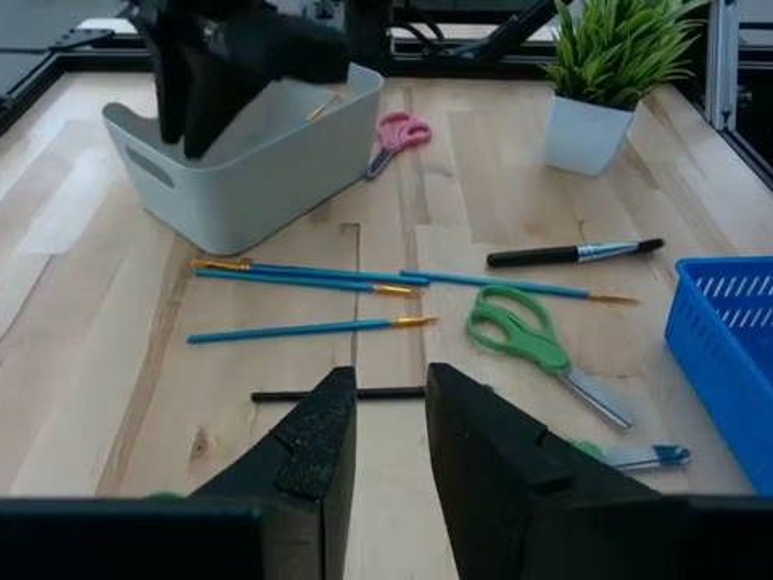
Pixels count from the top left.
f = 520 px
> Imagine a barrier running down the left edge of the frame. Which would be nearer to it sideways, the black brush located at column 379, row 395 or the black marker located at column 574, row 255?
the black brush
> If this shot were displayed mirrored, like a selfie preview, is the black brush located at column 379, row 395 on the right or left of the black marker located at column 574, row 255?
right
